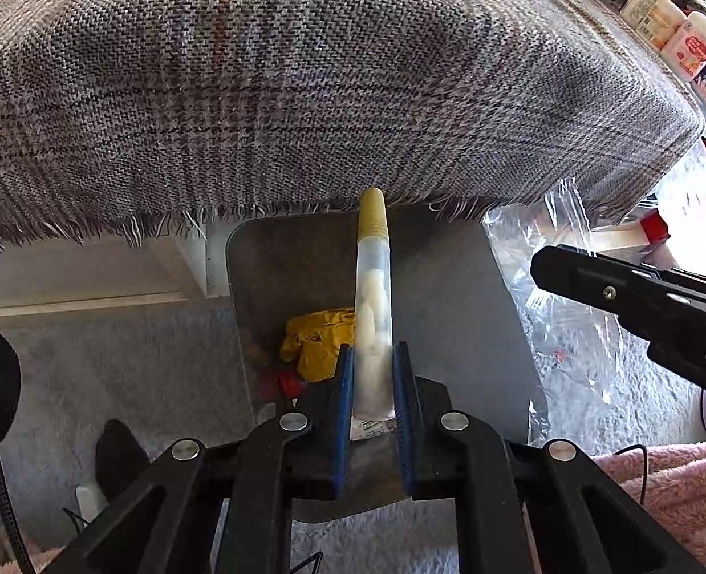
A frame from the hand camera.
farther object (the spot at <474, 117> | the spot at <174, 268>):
The spot at <174, 268>
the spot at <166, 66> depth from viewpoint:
3.9 inches
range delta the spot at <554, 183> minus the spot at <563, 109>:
3.1 inches
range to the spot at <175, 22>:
3.4 inches
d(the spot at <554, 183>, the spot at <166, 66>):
10.7 inches
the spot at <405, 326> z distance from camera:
8.8 inches
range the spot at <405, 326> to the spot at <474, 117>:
5.3 inches
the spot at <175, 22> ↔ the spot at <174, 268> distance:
10.4 inches
